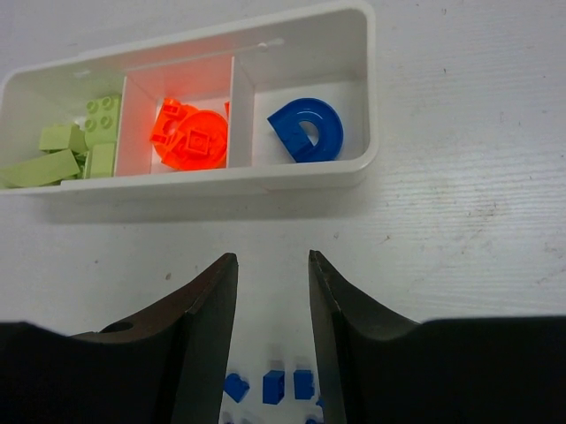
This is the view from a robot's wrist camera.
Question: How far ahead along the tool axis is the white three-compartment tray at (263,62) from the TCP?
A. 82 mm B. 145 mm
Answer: B.

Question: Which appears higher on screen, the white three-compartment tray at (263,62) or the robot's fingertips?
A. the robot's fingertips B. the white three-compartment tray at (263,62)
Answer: B.

